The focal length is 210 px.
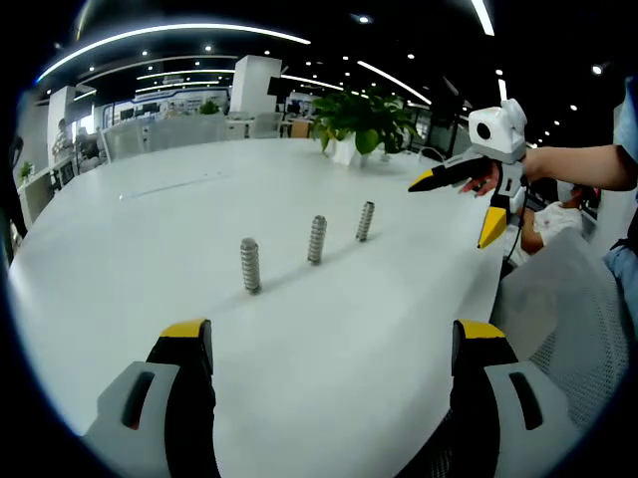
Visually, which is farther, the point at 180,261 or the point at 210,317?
the point at 180,261

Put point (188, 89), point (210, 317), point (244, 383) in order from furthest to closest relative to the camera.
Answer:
1. point (188, 89)
2. point (210, 317)
3. point (244, 383)

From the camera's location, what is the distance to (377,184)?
566mm

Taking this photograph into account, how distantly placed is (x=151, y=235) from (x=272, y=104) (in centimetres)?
507.6

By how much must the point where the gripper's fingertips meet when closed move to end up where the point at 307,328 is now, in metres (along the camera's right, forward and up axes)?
(-0.021, 0.053, -0.024)

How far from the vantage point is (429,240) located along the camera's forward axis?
0.339 meters

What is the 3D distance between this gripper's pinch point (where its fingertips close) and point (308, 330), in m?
0.061

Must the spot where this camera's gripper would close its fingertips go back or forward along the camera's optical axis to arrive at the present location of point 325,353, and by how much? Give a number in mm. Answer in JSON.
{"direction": "forward", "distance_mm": 34}

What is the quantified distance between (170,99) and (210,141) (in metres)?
4.988

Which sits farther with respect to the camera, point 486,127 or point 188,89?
point 188,89

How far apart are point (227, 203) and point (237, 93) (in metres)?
4.929

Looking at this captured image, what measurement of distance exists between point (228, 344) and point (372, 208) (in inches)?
9.00

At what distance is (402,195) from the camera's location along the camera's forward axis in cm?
52.7

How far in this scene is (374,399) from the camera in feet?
0.383

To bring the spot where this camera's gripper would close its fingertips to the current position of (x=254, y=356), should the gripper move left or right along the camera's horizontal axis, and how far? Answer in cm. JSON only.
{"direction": "left", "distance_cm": 6.0}

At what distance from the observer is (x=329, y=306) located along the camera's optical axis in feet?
0.638

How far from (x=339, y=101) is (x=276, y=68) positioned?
484.2 cm

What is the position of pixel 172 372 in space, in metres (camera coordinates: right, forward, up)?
(-0.061, 0.052, -0.056)

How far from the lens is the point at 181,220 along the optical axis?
0.274m

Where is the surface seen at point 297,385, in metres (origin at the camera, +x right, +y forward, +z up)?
(-0.022, 0.122, -0.111)

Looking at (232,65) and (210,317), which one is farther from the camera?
(232,65)

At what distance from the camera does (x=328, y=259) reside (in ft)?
0.840

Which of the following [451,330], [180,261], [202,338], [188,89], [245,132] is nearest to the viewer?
[202,338]

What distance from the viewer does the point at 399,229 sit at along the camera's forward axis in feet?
1.165

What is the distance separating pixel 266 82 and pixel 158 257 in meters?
5.165

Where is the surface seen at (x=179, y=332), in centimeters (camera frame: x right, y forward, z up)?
(-7.1, 7.4, -4.8)

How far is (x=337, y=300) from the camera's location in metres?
0.202
